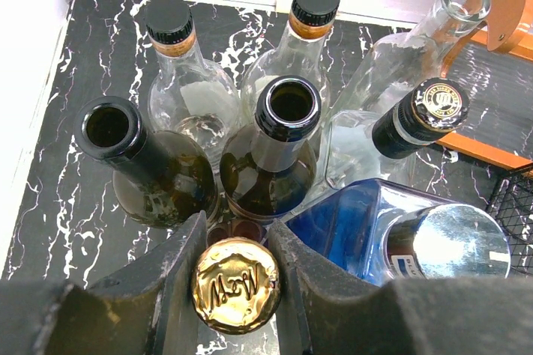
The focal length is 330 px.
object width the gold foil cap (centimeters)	3
